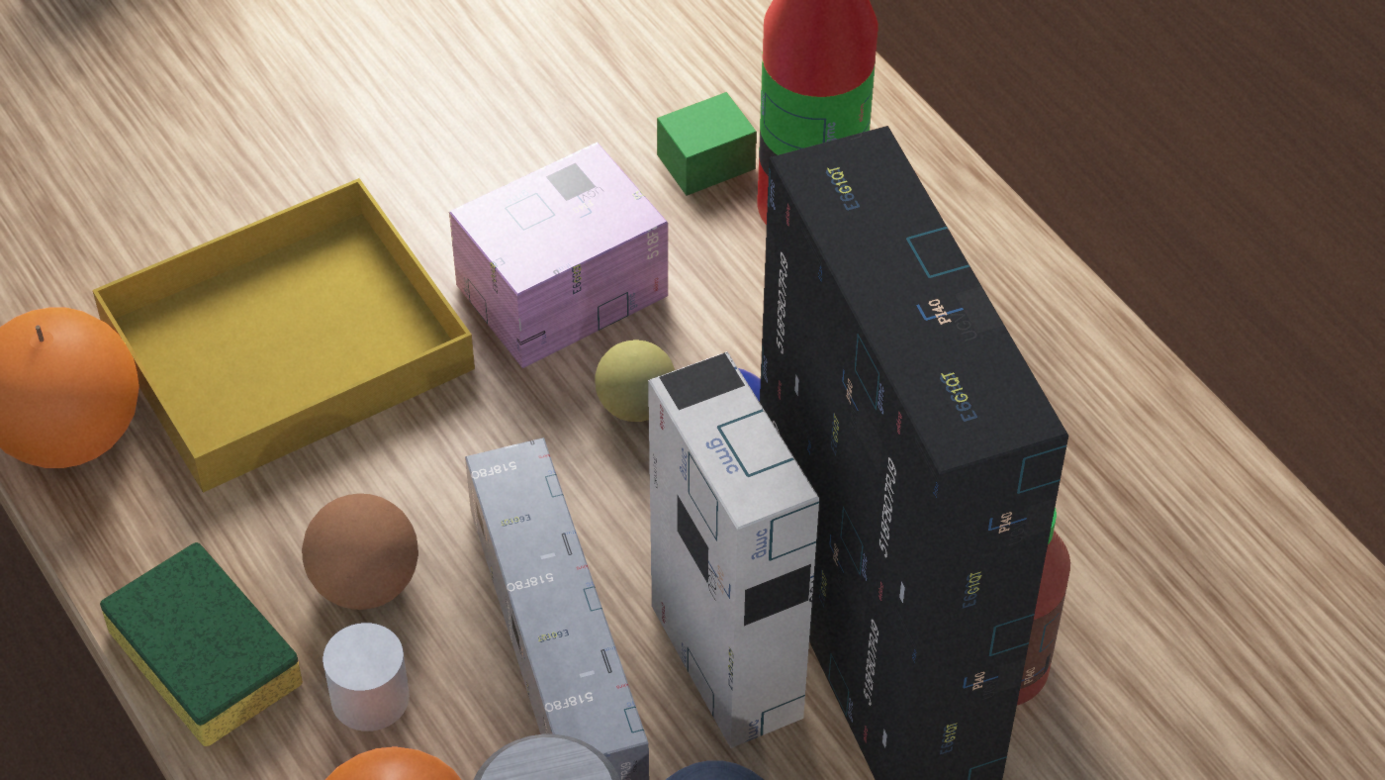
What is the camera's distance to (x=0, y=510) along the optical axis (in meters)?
2.485

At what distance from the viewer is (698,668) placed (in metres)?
1.250

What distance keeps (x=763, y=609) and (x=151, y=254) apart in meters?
0.466

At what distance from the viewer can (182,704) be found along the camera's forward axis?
123.2cm

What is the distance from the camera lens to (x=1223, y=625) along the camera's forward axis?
4.240 feet

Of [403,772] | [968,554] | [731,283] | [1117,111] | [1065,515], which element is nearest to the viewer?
[968,554]

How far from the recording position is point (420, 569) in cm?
131.1

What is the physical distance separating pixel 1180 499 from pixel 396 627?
407 mm

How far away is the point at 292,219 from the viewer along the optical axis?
4.691 ft

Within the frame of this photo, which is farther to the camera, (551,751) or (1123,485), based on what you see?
(1123,485)

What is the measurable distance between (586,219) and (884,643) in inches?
13.16

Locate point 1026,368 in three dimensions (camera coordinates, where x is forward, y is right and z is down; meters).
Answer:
(1.042, 0.134, -0.009)

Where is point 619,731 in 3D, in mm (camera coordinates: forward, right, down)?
(1197, -34, 158)

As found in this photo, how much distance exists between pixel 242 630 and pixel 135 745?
112.2 cm

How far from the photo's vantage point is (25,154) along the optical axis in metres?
1.489

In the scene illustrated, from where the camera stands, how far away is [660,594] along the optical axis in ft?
4.171

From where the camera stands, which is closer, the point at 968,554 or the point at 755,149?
the point at 968,554

